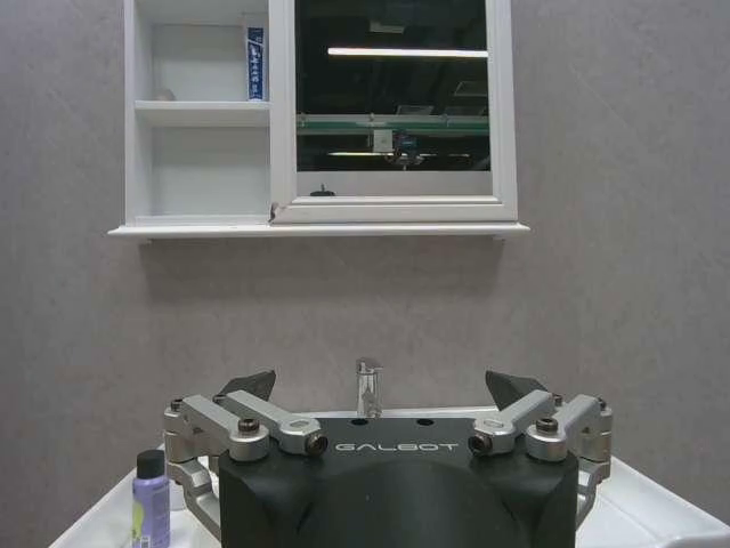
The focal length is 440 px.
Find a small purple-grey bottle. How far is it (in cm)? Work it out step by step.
Pixel: (151, 485)
Edges: (134, 498), (169, 498)
Apparent span = 169 - 134 = 35 px
Physical span: about 4.0 cm
Distance from the camera = focal length * physical span / apparent span = 440 * 4.0 / 35 = 50.3 cm
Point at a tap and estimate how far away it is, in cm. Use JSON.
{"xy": [368, 368], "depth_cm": 84.1}
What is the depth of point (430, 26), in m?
0.866
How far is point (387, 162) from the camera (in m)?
0.872
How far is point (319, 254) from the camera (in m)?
0.933
